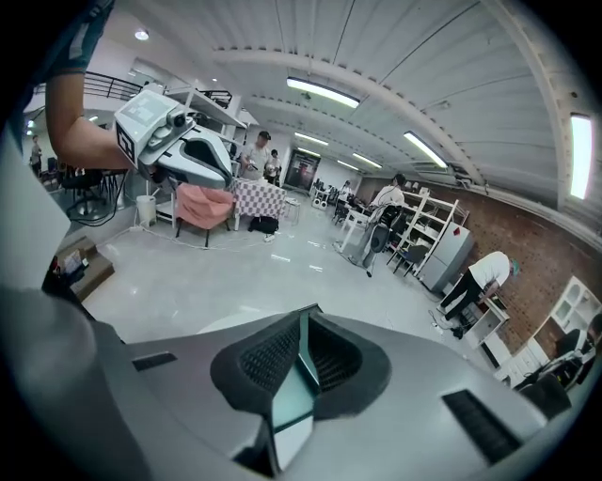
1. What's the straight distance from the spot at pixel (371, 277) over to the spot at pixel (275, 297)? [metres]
My estimate is 1.932m.
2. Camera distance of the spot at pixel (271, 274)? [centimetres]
Roughly 182.8cm.
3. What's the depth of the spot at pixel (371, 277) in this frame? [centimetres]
The depth is 257.6cm.
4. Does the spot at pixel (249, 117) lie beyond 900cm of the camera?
no
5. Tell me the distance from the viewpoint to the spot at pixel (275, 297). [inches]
It's about 60.0in away.
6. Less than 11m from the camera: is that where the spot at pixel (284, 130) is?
yes
